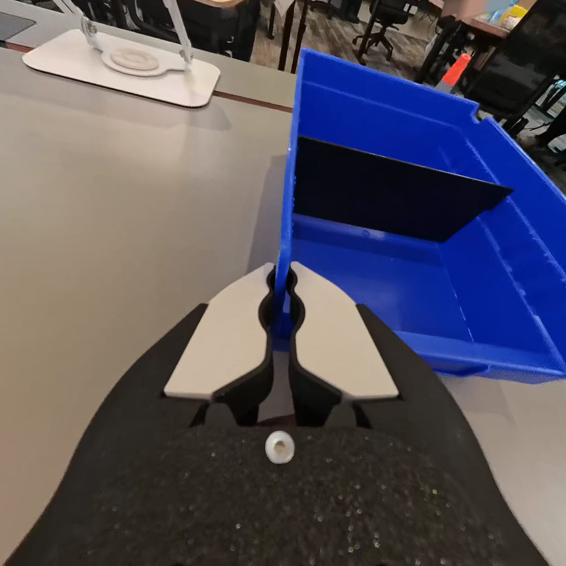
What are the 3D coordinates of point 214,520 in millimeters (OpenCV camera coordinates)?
(-12, 40, 40)

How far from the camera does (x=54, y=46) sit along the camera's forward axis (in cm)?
33.2

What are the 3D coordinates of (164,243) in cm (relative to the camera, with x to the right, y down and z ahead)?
(-10.3, -3.4, 20.5)

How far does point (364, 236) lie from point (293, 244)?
8.3 centimetres

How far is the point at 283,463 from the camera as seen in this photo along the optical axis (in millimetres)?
47

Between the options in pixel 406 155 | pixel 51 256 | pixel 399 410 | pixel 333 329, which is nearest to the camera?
pixel 399 410

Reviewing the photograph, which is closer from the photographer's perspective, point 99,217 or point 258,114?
point 99,217

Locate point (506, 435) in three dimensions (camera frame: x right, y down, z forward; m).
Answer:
(0.169, 0.115, 0.179)

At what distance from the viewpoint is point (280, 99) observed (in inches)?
16.09

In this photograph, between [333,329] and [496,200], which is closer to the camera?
[333,329]

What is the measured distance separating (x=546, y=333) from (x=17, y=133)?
49.1 centimetres

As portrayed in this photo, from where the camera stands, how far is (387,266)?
24.1 cm

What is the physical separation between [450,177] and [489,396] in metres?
0.185

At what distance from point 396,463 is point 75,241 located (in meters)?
0.244

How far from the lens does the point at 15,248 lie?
0.175m

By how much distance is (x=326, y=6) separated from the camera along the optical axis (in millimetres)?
4458

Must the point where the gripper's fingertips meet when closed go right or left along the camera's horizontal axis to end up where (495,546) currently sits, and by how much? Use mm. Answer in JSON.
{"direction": "right", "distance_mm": 34}

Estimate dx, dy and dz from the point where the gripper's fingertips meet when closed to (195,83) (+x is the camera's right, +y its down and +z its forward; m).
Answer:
(-0.133, -0.296, 0.221)

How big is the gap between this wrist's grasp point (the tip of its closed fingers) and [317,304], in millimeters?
54

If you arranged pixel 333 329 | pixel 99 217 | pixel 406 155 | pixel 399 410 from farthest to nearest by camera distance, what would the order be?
pixel 406 155, pixel 99 217, pixel 333 329, pixel 399 410

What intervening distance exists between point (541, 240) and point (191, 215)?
0.967 ft

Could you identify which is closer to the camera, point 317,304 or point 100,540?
point 100,540

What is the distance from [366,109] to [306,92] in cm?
7.4

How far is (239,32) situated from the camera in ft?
4.314

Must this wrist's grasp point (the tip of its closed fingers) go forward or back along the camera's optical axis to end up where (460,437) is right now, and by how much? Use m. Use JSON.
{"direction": "back", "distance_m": 0.089}

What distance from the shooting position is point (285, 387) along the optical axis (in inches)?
6.46

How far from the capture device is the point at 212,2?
24.0cm
